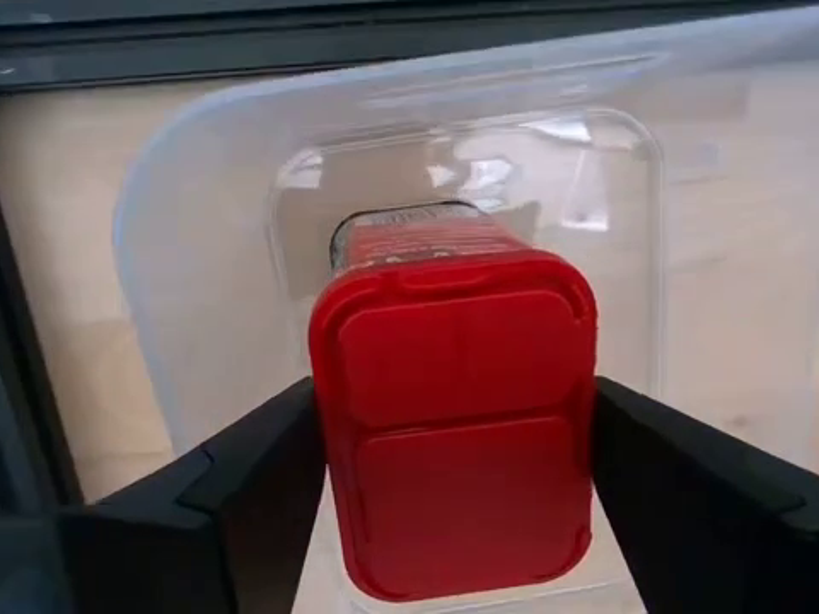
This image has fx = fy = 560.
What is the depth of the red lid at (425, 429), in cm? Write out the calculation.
True span: about 4.4 cm
Endpoints: (326, 442), (588, 408)
Span in the image = sqrt((588 - 326)^2 + (442 - 408)^2) = 264 px
Depth = focal length * true span / span in the image = 560 * 4.4 / 264 = 9.3 cm
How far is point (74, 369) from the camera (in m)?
0.173
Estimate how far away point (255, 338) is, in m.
0.174
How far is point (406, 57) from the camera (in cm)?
14.9
